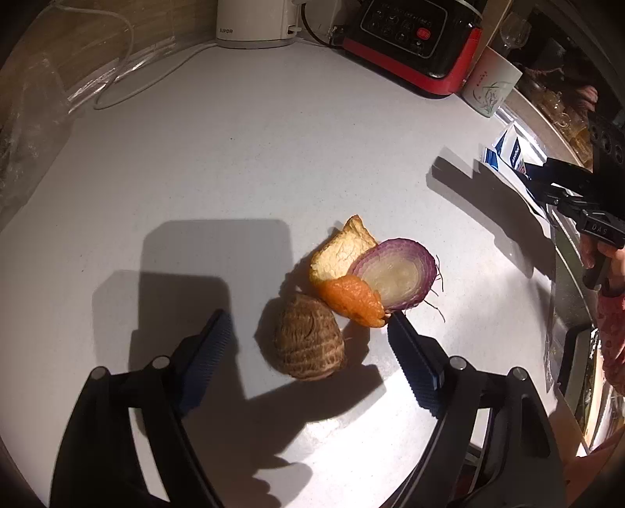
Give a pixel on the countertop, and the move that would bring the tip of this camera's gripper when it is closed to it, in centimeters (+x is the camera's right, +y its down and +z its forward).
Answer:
[202,163], offset (-8.1, -10.4, 3.3)

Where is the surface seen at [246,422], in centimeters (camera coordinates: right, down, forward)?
(-3.3, 8.9, 10.2)

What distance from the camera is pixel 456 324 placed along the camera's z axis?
0.14 meters

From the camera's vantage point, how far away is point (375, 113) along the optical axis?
0.23 metres

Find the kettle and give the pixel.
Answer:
[254, 19]

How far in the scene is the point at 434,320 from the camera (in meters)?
0.14

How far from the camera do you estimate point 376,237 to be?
158mm

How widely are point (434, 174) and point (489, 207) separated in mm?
75

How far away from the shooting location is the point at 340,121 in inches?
8.15

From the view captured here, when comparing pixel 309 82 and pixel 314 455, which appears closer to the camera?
pixel 314 455

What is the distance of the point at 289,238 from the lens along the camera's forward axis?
0.487 ft

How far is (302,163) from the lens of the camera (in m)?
0.17

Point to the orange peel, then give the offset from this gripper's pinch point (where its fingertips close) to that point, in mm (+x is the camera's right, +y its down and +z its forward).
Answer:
(348, 265), offset (22, -29, -3)

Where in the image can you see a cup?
(491, 88)

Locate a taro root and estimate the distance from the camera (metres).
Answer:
(309, 344), 0.099 metres

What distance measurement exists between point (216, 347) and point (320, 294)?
0.06m

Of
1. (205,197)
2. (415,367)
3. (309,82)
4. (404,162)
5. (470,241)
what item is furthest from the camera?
(309,82)

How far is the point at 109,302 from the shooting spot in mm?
113

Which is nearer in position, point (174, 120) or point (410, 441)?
point (410, 441)

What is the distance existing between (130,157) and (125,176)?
0.91 inches

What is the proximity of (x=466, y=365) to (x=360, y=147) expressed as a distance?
0.609ft

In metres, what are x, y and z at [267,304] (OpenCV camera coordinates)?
(-0.022, 0.028, 0.130)
